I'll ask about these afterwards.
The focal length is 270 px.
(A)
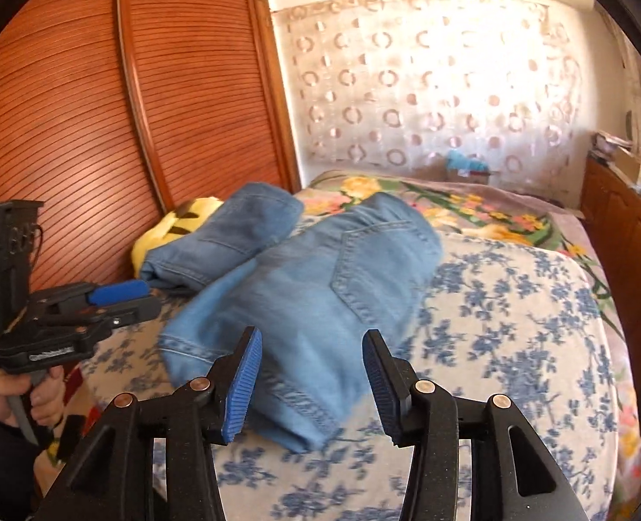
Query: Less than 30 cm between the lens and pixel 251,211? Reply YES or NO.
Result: NO
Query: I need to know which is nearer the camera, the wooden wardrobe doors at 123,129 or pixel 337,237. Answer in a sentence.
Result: Of the wooden wardrobe doors at 123,129 and pixel 337,237, the lower depth value goes to pixel 337,237.
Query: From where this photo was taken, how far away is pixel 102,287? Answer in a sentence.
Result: Pixel 102,287 sits 17.6 cm from the camera.
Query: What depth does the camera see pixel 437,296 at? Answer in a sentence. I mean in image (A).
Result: The depth of pixel 437,296 is 29.8 cm.
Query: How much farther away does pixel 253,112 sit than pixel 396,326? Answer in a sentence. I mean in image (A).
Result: Behind pixel 396,326, at a greater camera distance, sits pixel 253,112, by 86.0 cm.
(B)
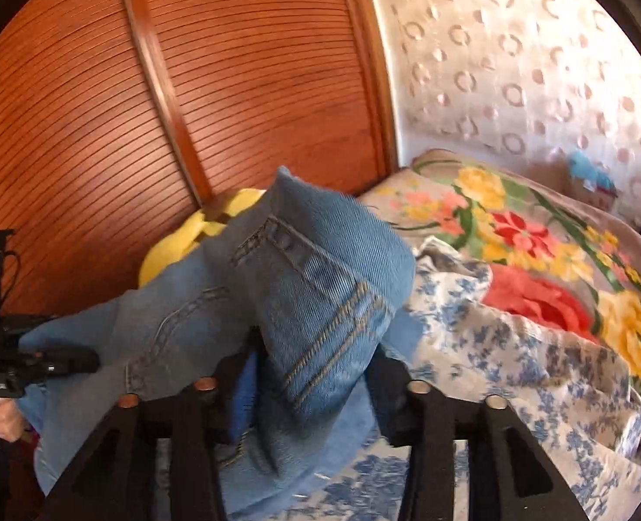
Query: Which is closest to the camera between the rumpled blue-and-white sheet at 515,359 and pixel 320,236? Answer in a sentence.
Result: Comparing the rumpled blue-and-white sheet at 515,359 and pixel 320,236, the smaller distance from the camera belongs to pixel 320,236.
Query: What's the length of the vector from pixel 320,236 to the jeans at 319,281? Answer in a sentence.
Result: The direct distance between pixel 320,236 and the jeans at 319,281 works out to 1.7 cm.
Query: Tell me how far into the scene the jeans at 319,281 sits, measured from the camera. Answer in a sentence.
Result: Measured from the camera, the jeans at 319,281 is 9.4 cm away.
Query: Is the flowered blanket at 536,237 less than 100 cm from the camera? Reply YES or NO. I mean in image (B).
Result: YES
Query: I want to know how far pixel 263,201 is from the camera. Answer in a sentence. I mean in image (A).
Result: Seen from the camera, pixel 263,201 lies at a depth of 46.0 cm.
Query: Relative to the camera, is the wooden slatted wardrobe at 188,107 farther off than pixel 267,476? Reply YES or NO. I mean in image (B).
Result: YES
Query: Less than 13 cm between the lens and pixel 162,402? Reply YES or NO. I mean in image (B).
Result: YES
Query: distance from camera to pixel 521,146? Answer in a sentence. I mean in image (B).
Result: The depth of pixel 521,146 is 118.2 cm.
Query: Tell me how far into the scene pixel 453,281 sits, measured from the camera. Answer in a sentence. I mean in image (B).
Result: The distance from the camera to pixel 453,281 is 45.1 cm.
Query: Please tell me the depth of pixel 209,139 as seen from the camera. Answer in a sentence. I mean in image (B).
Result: The depth of pixel 209,139 is 55.2 cm.
